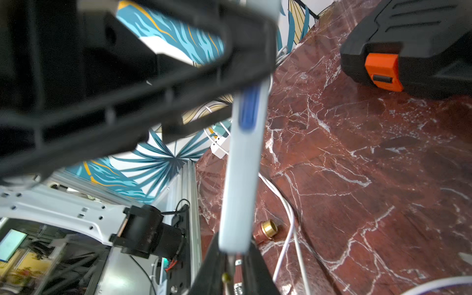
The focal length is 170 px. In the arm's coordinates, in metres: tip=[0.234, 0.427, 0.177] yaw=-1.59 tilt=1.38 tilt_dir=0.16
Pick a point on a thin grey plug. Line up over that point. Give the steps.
Thin grey plug: at (230, 263)
Spot straight below the gripper: (338, 290)
Offset right in the picture ≈ 0.011 m (as if seen from straight overhead; perspective puts the point's pixel left of the landing spot)
Offset up in the picture ≈ -0.015 m (as if seen from straight overhead; perspective puts the point's pixel above the landing spot)
Picture right, in the arm's axes = (cos(yaw), sin(yaw)) = (cos(-1.59), sin(-1.59)) = (-0.019, -1.000)
Picture up, in the arm's axes = (-sin(yaw), cos(yaw)) = (1.000, -0.019)
Move = offset right * picture right + offset up * picture up = 0.011 * (-0.019, -1.000) + (-0.015) * (1.000, -0.019) = (-0.015, -0.011) m
Target = tip + move = (0.234, 0.427) + (-0.015, -0.011) = (0.219, 0.416) m
Length of the move = sqrt((-0.015)^2 + (-0.011)^2) = 0.019 m
Lined up to begin with (within 0.02 m)? 0.019 < 0.02, so yes
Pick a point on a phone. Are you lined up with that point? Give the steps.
Phone: at (242, 166)
Spot straight below the gripper: (338, 290)
Offset right in the picture ≈ 0.044 m (as if seen from straight overhead; perspective puts the point's pixel left of the landing spot)
Offset up in the picture ≈ -0.002 m
Picture right, in the arm's axes = (cos(yaw), sin(yaw)) = (cos(-1.59), sin(-1.59)) = (-0.019, -1.000)
Picture up, in the arm's axes = (-sin(yaw), cos(yaw)) = (1.000, -0.019)
Move = offset right * picture right + offset up * picture up = 0.044 * (-0.019, -1.000) + (-0.002) * (1.000, -0.019) = (-0.003, -0.044) m
Target = tip + move = (0.234, 0.427) + (-0.003, -0.044) = (0.231, 0.383) m
Length of the move = sqrt((-0.003)^2 + (-0.044)^2) = 0.044 m
Lined up (within 0.02 m)? 0.044 >= 0.02, so no
